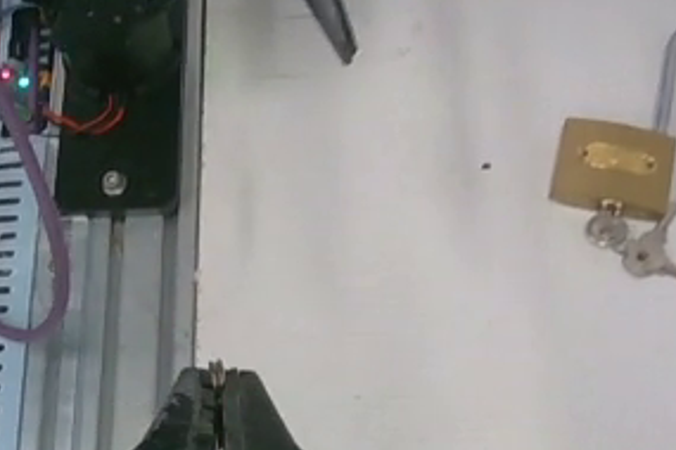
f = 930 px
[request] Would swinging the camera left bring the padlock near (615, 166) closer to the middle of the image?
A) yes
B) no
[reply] B) no
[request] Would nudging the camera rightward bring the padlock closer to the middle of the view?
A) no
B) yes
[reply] B) yes
